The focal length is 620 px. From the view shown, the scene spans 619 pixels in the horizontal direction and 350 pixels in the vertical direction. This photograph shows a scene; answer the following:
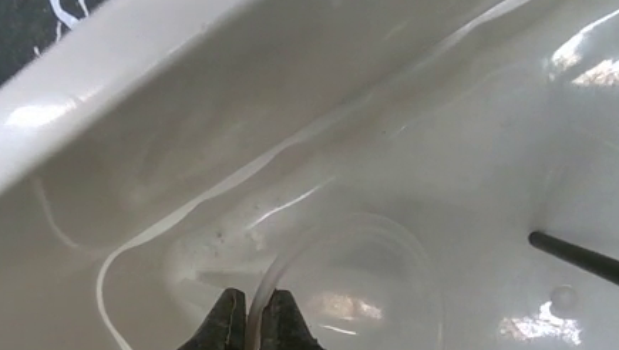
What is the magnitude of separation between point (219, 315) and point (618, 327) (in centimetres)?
14.7

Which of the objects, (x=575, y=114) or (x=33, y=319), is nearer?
(x=33, y=319)

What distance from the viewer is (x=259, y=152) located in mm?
210

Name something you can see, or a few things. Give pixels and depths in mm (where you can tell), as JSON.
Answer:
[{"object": "thin round clear glass dish", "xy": [367, 295]}, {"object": "white plastic tub", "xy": [481, 53], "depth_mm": 198}]

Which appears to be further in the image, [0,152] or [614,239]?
[614,239]

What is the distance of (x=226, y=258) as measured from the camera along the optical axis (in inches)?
8.97

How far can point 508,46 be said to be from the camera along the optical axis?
196mm

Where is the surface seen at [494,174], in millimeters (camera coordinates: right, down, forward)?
(60, 0, 204)

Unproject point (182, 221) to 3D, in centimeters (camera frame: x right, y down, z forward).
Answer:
(-4.6, 1.7, 22.1)

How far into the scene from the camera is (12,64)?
0.242m

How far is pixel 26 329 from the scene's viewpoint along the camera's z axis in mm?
170

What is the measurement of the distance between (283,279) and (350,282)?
0.025 metres

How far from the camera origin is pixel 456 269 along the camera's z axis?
21.1cm

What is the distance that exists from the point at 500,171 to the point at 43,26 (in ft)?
0.579

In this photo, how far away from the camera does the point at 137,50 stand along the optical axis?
7.5cm

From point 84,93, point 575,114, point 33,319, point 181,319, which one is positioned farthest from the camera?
point 181,319

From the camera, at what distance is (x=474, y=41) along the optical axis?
198mm

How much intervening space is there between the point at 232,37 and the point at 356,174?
13.5cm
